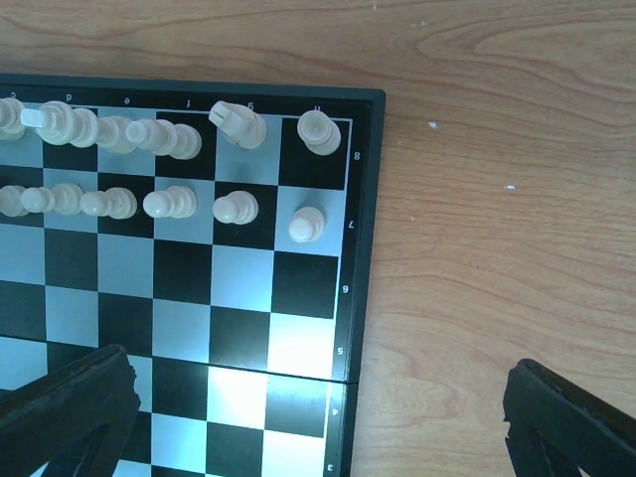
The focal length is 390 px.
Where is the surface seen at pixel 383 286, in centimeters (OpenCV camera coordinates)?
(3.4, 2.5, 20.3)

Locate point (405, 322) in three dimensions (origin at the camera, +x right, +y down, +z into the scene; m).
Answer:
(0.046, 0.044, 0.204)

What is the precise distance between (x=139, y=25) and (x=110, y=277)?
0.133 metres

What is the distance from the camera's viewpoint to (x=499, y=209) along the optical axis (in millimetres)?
190

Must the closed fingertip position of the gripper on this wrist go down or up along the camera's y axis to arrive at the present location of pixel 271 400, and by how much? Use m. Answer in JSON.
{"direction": "down", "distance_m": 0.051}

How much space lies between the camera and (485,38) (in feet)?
0.595

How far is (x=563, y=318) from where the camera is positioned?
0.635 ft

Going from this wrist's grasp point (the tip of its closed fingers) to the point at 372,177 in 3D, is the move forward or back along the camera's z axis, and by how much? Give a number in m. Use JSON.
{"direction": "forward", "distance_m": 0.087}

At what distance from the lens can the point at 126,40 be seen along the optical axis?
0.204 meters

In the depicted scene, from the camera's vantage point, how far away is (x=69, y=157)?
19.9 cm

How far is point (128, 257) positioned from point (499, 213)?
19.0 centimetres

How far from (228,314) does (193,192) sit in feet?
0.209

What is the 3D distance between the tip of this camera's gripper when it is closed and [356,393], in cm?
11.2

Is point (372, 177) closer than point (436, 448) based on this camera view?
Yes

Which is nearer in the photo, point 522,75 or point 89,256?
point 522,75

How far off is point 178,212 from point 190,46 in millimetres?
89

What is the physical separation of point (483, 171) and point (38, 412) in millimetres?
189

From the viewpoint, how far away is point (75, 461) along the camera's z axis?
0.078m

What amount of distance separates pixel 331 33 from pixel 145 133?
0.103 meters

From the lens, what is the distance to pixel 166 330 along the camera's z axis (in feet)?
0.670

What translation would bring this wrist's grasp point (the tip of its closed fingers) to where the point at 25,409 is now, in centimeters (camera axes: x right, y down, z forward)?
(-4.7, -0.7, -3.5)

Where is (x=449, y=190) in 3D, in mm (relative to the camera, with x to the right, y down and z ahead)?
(65, -24, 192)

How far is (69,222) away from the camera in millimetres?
204

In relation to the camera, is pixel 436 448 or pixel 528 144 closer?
pixel 528 144

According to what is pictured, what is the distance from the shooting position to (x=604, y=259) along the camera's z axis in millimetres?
187
